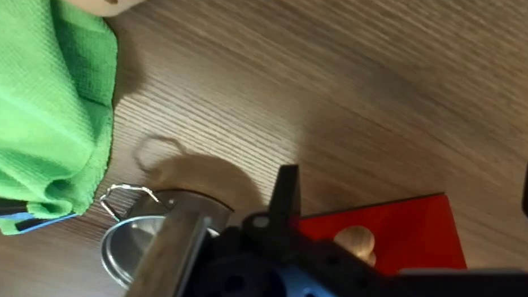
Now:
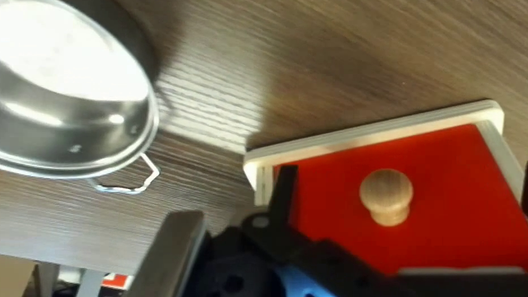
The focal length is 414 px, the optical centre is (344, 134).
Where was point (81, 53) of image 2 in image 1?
hidden
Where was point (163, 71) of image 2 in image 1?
hidden
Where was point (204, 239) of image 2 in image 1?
on the gripper
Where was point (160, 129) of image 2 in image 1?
hidden
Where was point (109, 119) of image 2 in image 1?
hidden
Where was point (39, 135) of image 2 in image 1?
hidden
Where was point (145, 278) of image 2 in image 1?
on the gripper
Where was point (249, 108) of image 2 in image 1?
hidden
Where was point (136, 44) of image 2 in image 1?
hidden
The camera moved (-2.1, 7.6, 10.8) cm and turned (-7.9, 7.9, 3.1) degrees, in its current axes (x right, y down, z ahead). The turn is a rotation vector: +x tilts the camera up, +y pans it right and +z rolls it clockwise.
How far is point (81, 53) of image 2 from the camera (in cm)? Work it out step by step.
In image 1: hidden, so can't triangulate
Depth ≈ 19.3 cm
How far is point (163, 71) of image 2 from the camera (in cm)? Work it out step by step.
In image 1: hidden, so can't triangulate
Depth ≈ 20.4 cm
